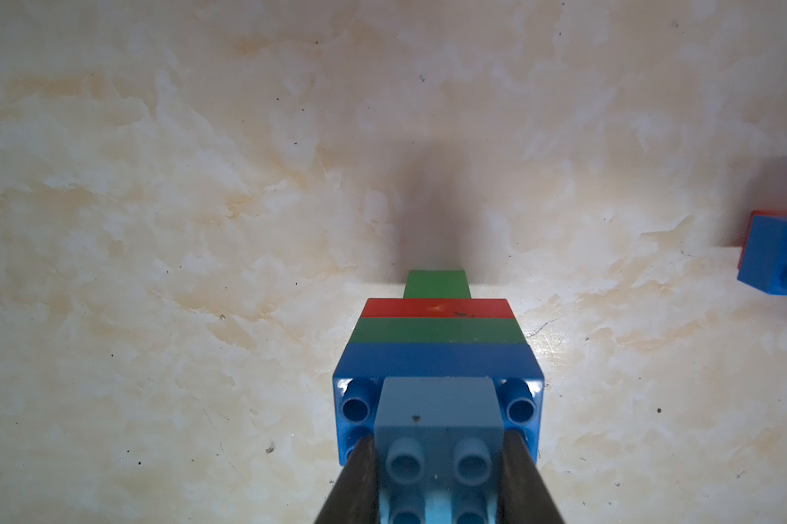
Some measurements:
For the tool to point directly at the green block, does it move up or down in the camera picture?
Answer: up
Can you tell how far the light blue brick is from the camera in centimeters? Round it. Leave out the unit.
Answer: 9
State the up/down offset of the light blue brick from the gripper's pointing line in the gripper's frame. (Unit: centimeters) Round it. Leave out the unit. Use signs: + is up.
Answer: 2
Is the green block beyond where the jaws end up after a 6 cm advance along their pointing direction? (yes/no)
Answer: no
